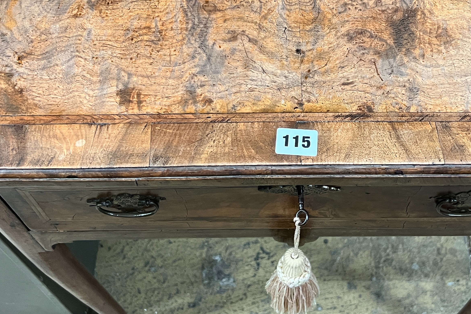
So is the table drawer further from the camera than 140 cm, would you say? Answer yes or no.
No.
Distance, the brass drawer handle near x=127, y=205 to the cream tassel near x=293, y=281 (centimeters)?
19.2 cm.
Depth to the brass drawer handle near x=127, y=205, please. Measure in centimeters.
85.4 cm.
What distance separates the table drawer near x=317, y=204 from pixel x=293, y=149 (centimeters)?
12.8 cm.
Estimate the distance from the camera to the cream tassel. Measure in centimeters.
88.4 cm.
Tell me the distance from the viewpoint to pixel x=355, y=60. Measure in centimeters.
82.4 cm.
